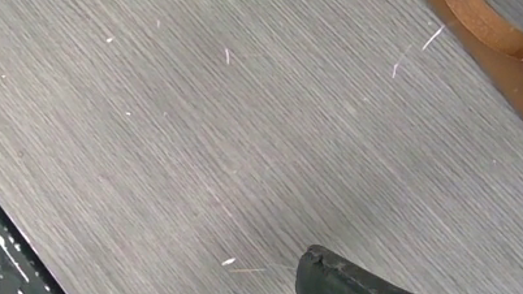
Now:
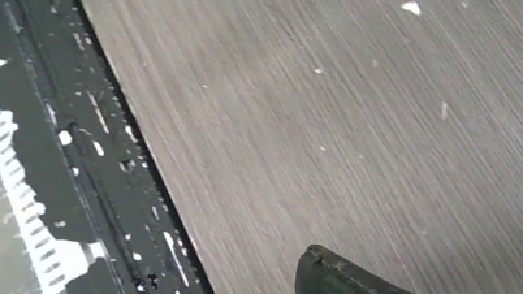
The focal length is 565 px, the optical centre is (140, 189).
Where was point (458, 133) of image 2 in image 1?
[243, 73]
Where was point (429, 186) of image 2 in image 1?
[230, 128]
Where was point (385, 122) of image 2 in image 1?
[179, 77]
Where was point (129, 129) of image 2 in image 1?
out of view
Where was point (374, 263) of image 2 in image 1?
[197, 211]
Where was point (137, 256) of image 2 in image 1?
out of view
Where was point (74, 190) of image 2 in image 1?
out of view
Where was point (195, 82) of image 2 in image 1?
out of view
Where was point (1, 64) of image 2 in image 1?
out of view
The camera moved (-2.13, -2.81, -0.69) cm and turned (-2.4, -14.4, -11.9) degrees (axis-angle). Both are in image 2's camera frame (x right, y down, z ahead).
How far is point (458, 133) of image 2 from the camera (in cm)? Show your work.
In image 1: (243, 73)
Lens distortion: small
Corrected for the turn = (243, 73) rotated by (2.4, 14.4, 11.9) degrees = (429, 79)
Shift in y = 79 - 133 = -54 px
Pixels from centre = 79 - 189 = -110 px
Depth = (focal length * move down - pixels from centre * move ahead) / shift = (565 * (-2.81) - (-110) * (-0.69)) / (-54) = (-1587.65 - 75.9) / (-54) = -1663.55 / (-54) = 30.8 cm
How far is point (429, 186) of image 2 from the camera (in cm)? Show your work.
In image 1: (230, 128)
Lens distortion: small
Corrected for the turn = (230, 128) rotated by (2.4, 14.4, 11.9) degrees = (400, 135)
Shift in y = 135 - 186 = -51 px
Pixels from centre = 135 - 189 = -54 px
Depth = (focal length * move down - pixels from centre * move ahead) / shift = (565 * (-2.81) - (-54) * (-0.69)) / (-51) = (-1587.65 - 37.26) / (-51) = -1624.91 / (-51) = 31.9 cm
